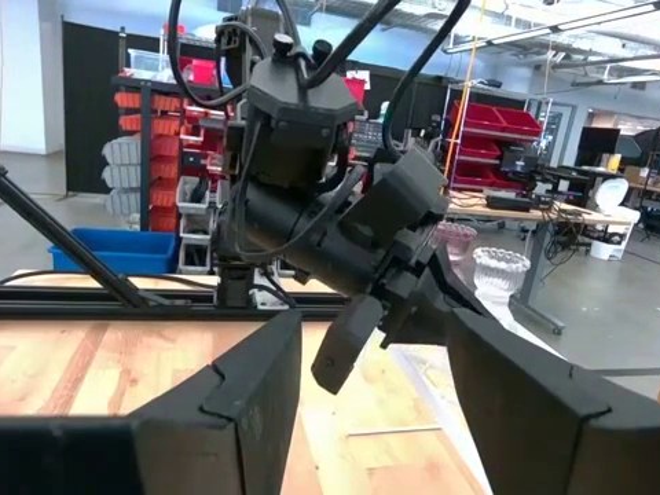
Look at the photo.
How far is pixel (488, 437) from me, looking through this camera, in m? The camera is 0.083m from pixel (488, 437).
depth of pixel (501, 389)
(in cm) 7.8cm, roughly.
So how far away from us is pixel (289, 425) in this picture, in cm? The camera is 8.9cm from pixel (289, 425).
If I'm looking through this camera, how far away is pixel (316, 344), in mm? It's about 644mm away.
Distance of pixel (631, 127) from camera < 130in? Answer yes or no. no
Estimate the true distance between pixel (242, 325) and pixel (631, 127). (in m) My estimate is 6.215m.
